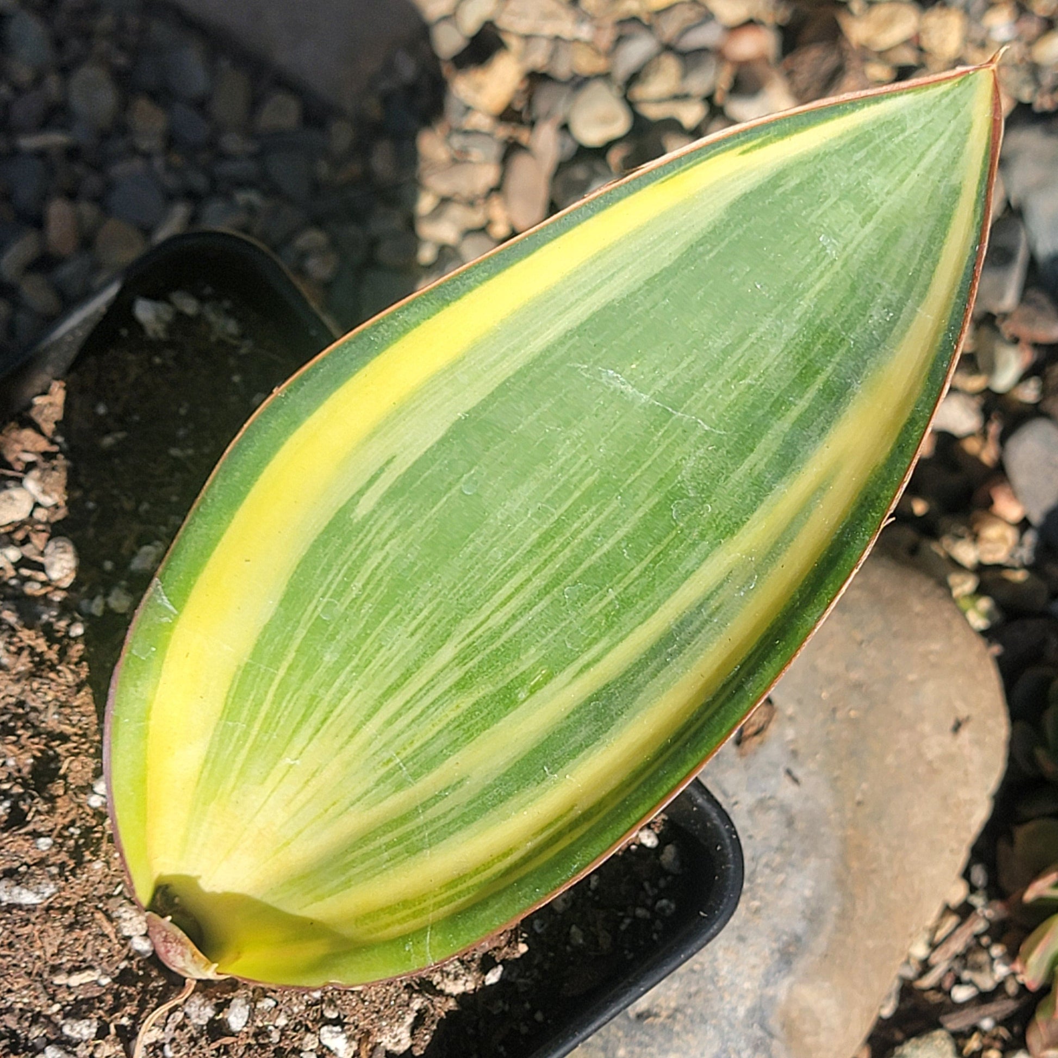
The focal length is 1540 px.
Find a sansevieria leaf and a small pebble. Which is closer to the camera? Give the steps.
Sansevieria leaf: at (540, 543), depth ≈ 22.0 cm
Small pebble: at (598, 114), depth ≈ 35.5 cm
Comparison: 22.0 < 35.5
Closer to the camera: sansevieria leaf
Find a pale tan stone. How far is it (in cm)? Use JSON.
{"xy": [675, 111], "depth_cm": 36.2}
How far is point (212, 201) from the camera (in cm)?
33.8
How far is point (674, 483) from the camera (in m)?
0.221
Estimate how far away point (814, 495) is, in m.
0.222
